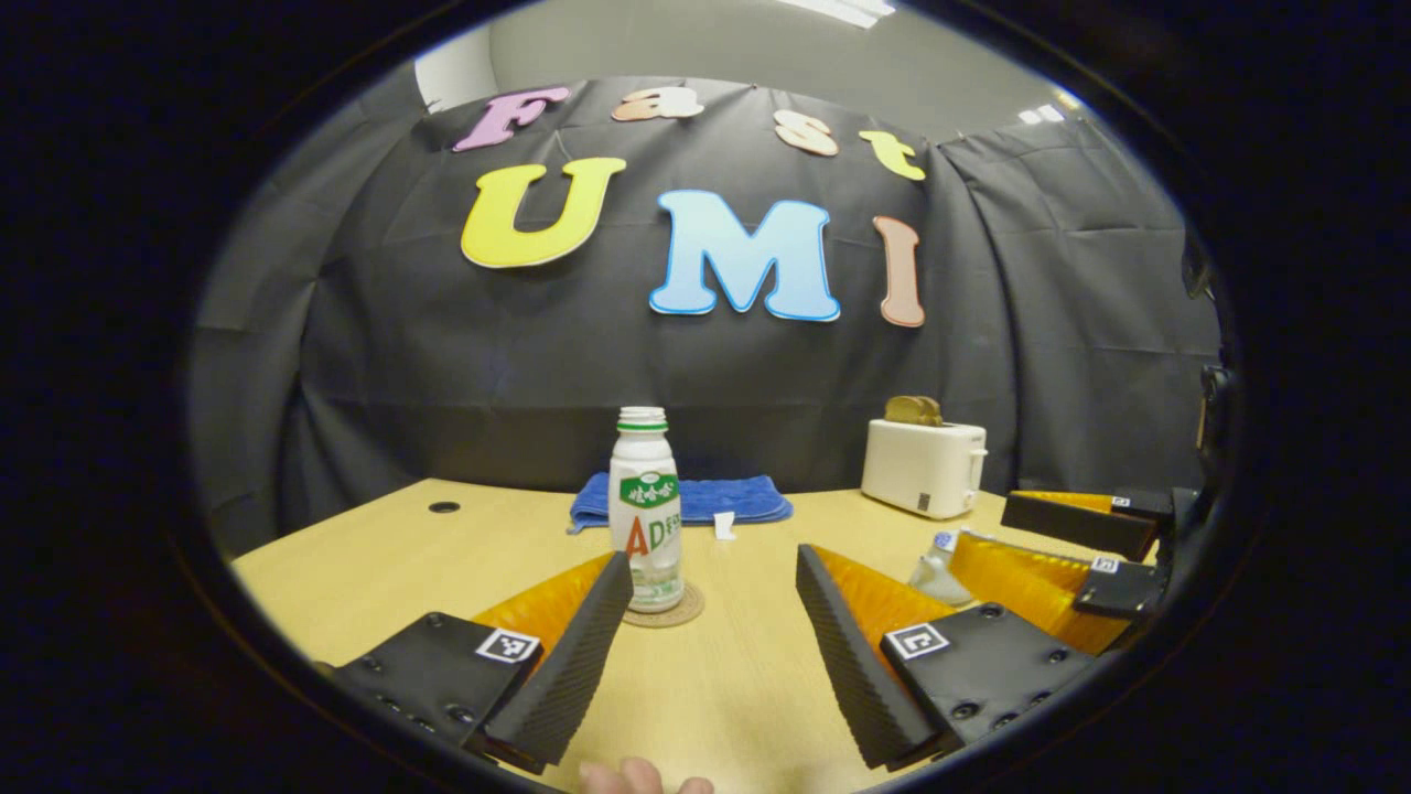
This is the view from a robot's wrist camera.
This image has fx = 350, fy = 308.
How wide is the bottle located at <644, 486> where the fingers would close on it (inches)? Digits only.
2.2
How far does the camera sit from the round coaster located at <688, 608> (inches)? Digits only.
11.3
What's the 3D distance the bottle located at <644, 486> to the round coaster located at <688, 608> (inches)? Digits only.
6.4
